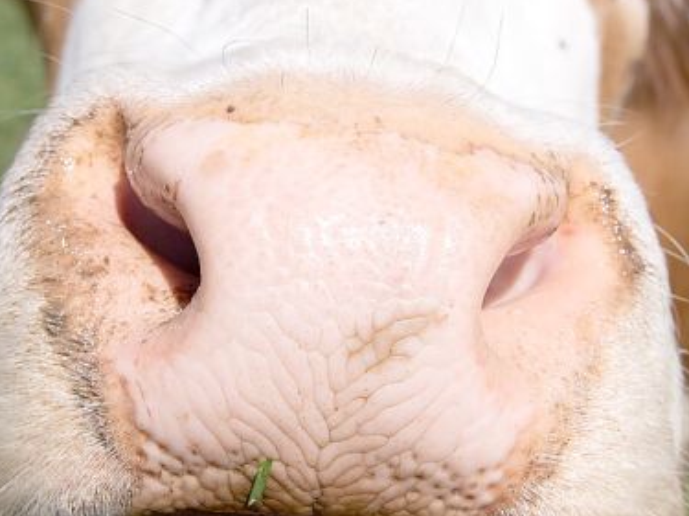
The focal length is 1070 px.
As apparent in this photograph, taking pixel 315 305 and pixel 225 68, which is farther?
pixel 225 68

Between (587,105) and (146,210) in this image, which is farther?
(587,105)

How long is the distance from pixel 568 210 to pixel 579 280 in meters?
0.08

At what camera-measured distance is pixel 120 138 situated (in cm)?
114

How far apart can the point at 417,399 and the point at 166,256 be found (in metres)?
0.30

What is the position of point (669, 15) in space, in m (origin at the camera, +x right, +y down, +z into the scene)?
(0.74, -0.56, 2.35)

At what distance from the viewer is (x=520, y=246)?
3.44 ft

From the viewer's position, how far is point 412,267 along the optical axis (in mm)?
938

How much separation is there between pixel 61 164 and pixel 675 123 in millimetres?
1850

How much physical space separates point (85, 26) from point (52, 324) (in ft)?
2.82

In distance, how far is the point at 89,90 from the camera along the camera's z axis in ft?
3.95

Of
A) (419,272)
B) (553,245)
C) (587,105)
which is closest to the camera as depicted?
(419,272)

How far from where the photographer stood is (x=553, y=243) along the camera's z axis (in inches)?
43.8

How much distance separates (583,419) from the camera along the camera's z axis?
106 centimetres

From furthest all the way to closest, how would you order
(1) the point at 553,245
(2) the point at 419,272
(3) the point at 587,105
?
(3) the point at 587,105
(1) the point at 553,245
(2) the point at 419,272

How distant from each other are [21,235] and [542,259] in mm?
534

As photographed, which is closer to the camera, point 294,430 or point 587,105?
point 294,430

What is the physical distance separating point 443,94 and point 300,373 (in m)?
0.34

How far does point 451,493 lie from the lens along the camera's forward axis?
103 cm

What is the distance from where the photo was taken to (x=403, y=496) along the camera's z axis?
3.40 ft

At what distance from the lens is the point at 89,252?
3.57 feet

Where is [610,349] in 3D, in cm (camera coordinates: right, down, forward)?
(27, 10, 108)

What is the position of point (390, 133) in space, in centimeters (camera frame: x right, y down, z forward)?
(4, -12, 101)
